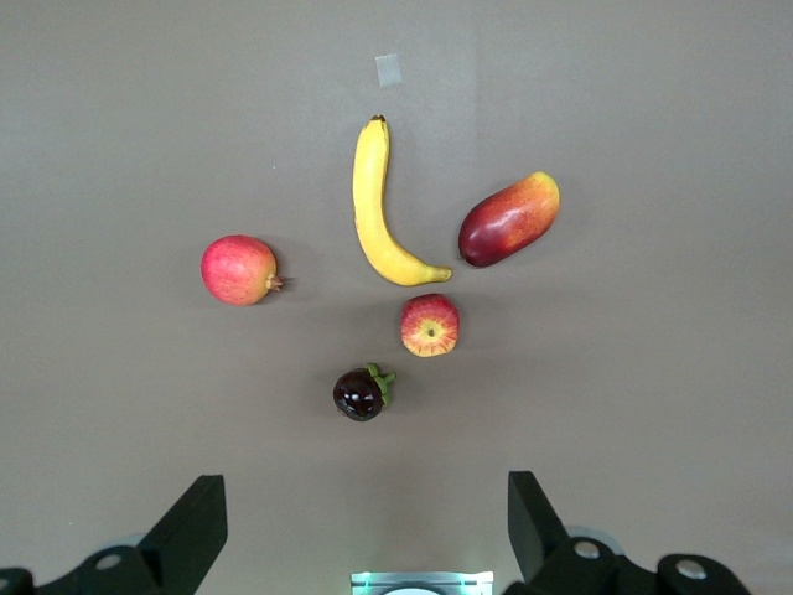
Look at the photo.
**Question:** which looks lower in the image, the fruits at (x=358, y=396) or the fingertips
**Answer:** the fingertips

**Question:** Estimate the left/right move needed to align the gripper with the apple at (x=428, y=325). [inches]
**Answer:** 1.5 right

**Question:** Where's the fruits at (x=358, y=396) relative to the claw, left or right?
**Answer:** left

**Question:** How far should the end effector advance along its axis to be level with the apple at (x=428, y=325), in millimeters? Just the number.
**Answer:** 346

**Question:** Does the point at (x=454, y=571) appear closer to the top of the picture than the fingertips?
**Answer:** no

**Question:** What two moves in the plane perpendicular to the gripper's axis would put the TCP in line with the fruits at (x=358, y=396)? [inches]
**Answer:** 1.5 left / 3.0 down

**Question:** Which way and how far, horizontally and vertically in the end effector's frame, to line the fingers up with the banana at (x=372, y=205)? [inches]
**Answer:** 0.8 left / 5.3 up

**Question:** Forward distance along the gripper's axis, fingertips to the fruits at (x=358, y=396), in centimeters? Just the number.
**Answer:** 37.0

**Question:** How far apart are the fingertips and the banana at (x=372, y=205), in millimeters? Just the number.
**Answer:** 378

